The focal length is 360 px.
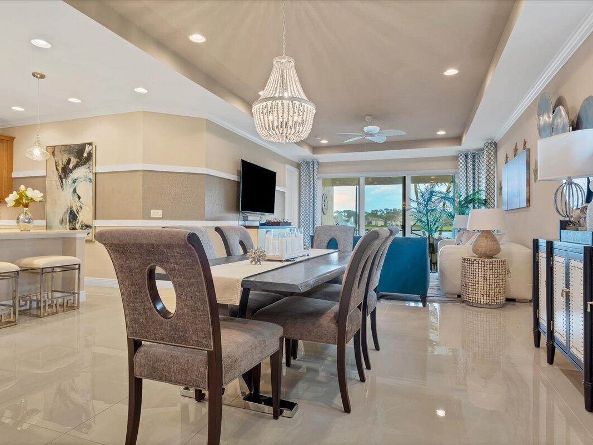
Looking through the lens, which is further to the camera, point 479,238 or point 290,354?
point 479,238

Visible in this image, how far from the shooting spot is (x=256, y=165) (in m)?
6.56

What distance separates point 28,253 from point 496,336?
191 inches

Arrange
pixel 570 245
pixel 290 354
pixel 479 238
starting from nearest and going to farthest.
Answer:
1. pixel 570 245
2. pixel 290 354
3. pixel 479 238

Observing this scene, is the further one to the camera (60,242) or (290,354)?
(60,242)

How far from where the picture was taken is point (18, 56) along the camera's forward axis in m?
3.69

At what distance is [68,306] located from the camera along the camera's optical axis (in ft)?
13.7

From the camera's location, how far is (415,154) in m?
8.14

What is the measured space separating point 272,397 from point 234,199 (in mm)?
4485

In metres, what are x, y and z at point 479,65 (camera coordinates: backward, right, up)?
(-4.06, 2.05, 1.76)

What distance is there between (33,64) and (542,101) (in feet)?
17.5

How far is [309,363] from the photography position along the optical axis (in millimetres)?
2527

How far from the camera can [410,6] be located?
297cm

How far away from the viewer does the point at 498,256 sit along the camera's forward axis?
4.51 metres

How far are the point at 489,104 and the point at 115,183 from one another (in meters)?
5.24

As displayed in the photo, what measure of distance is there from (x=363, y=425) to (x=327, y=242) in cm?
238

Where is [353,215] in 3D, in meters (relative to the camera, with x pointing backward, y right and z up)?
(-9.08, 1.43, 0.17)

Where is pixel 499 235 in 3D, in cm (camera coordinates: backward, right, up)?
(-488, 274, -18)

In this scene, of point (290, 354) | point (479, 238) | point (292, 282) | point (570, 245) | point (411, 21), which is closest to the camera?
point (292, 282)

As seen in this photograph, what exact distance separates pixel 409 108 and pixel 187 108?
3.34 metres

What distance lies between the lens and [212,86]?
15.0ft

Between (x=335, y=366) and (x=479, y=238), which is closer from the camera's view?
(x=335, y=366)

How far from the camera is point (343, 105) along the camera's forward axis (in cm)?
554
